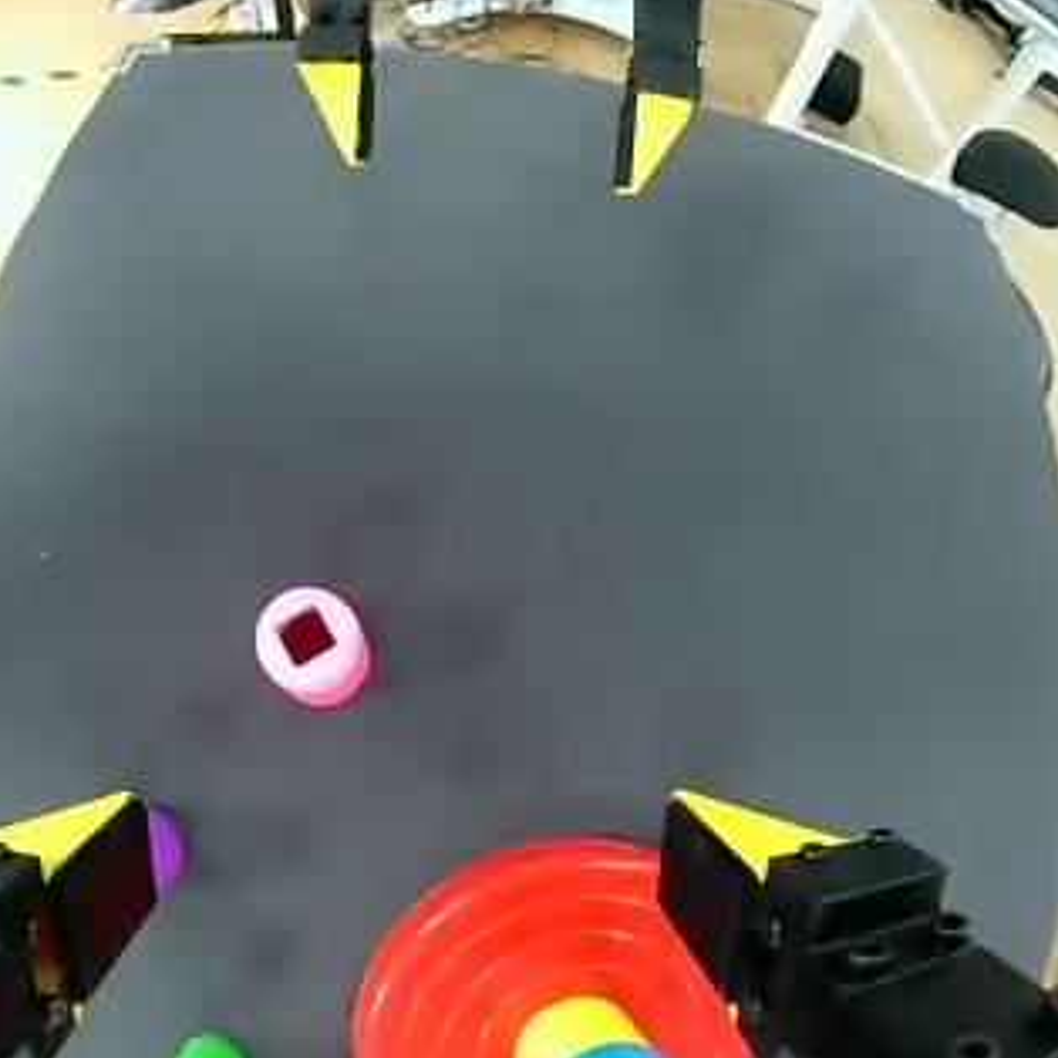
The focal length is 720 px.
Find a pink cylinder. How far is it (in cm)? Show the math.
Position in the image: (311, 645)
Endpoints: (276, 683), (350, 610)
Size in pixels = sqrt((350 - 276)^2 + (683 - 610)^2) = 104 px
Physical size: about 3.6 cm
Depth = focal length * physical size / size in pixels = 720 * 3.6 / 104 = 24.9 cm
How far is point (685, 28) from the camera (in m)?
0.17
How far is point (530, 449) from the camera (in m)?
0.32
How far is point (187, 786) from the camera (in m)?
0.27
